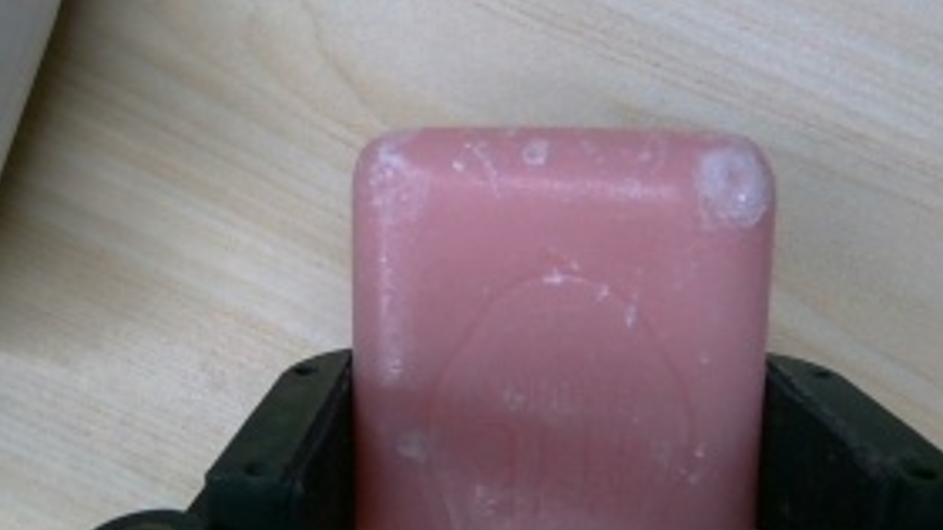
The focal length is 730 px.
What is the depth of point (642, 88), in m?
0.14
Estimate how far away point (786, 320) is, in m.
0.15
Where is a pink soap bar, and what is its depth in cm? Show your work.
Location: (565, 246)
Opposite edges: (357, 422), (756, 422)
Size in the image = 756 − 357 = 399 px
Real size ≈ 4.9 cm
Distance from the camera = focal length × real size / size in the image = 730 × 4.9 / 399 = 9.0 cm
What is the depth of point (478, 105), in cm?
14.9
